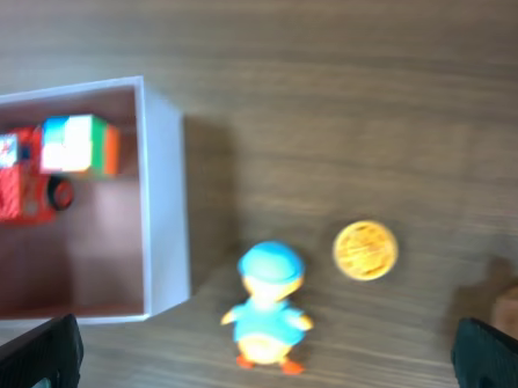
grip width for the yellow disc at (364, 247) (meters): 0.05
